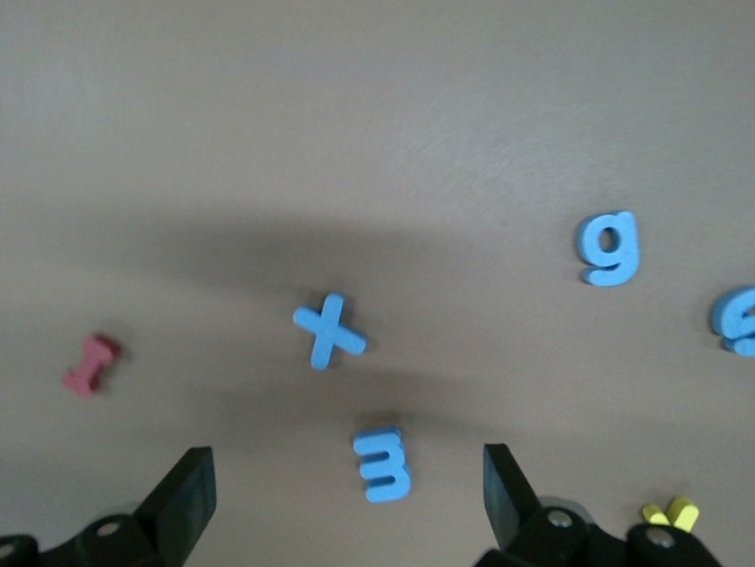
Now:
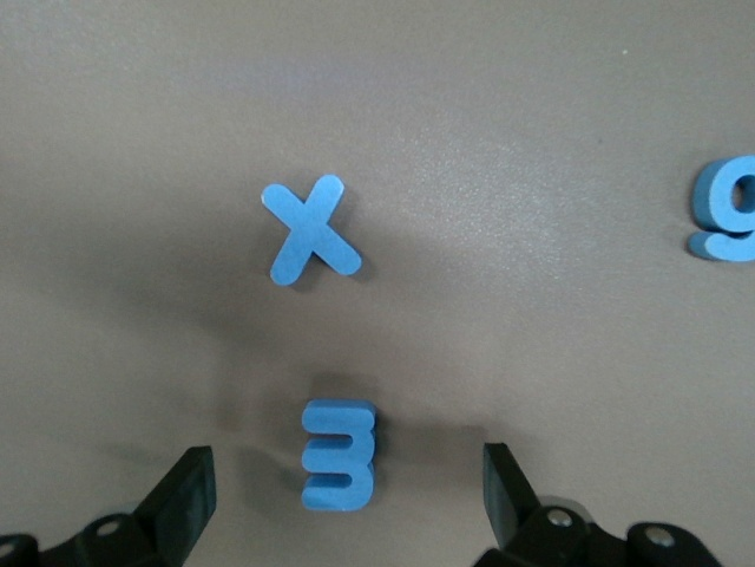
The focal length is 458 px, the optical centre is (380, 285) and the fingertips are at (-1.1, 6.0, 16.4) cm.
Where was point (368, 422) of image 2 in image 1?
[396, 441]
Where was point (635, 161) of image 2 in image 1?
[530, 228]
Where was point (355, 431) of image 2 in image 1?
[390, 447]
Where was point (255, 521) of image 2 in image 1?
[341, 515]
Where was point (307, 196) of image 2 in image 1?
[321, 310]
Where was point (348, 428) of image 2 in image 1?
[384, 447]
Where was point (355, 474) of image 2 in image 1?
[396, 474]
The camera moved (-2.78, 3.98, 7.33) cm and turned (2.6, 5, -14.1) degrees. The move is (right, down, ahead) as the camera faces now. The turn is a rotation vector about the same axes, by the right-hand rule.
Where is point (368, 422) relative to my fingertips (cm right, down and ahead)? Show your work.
In image 1: (396, 441)
Lens distortion: small
With the camera's turn undone = (396, 441) rotated by (-2.6, -5, 14.1) degrees = (314, 459)
Shift in x = 314 - 368 = -54 px
Pixels from centre = 314 - 380 = -66 px
Depth = (focal length × move right - pixels from centre × move ahead) / shift = (458 × (-2.78) - (-66) × 7.33) / (-54) = (-1273.24 - (-483.78)) / (-54) = -789.46 / (-54) = 14.6 cm
Right of the camera = (x - centre x) × depth / focal length = (368 - 380) × 14.6 / 458 = -0.4 cm
Down from the camera = (y - centre y) × depth / focal length = (422 - 285) × 14.6 / 458 = 4.4 cm
Offset = (right, down, depth) - fingertips = (-0.4, 4.4, 14.6) - (-1.1, 6.0, 16.4) = (0.7, -1.6, -1.8) cm
If I closed now, would that point be between the fingertips? maybe
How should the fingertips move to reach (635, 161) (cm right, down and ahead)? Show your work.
In image 1: (530, 228)
Lens distortion: small
With the camera's turn undone = (530, 228) rotated by (-2.6, -5, 14.1) degrees = (493, 282)
Shift in x = 493 - 635 = -142 px
Pixels from centre = 493 - 380 = 113 px
Depth = (focal length × move right - pixels from centre × move ahead) / shift = (458 × (-2.78) - 113 × 7.33) / (-142) = (-1273.24 - 828.29) / (-142) = -2101.53 / (-142) = 14.8 cm
Right of the camera = (x - centre x) × depth / focal length = (635 - 380) × 14.8 / 458 = 8.2 cm
Down from the camera = (y - centre y) × depth / focal length = (161 - 285) × 14.8 / 458 = -4.0 cm
Offset = (right, down, depth) - fingertips = (8.2, -4.0, 14.8) - (-1.1, 6.0, 16.4) = (9.3, -10.0, -1.6) cm
If I closed now, would that point be between the fingertips? no
